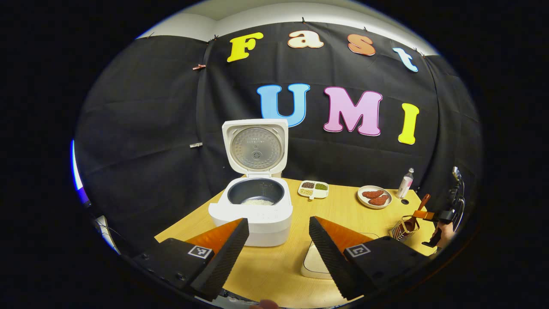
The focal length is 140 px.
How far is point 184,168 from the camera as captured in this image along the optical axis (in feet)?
2.853

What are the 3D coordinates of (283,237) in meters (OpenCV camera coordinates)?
(0.024, 0.272, 0.339)

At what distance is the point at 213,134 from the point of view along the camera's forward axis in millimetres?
965

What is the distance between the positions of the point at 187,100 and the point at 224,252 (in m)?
1.115

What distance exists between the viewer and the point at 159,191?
0.681 meters

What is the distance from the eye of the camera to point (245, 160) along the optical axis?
54.6 centimetres

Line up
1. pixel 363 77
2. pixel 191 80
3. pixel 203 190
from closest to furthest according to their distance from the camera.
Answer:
pixel 363 77
pixel 191 80
pixel 203 190

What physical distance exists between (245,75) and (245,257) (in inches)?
42.42

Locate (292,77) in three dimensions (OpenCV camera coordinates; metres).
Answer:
(0.105, -0.541, 0.689)

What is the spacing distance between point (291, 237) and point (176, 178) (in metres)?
0.897

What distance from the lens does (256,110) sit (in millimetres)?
829

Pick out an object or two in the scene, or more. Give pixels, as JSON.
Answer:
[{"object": "chopstick holder", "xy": [401, 229]}]

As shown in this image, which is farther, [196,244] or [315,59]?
[315,59]

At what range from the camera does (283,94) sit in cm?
74.6

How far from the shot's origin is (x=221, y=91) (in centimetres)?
83.7

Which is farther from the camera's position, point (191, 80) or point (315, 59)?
point (191, 80)

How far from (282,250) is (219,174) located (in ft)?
2.932

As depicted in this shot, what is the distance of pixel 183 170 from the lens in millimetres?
868
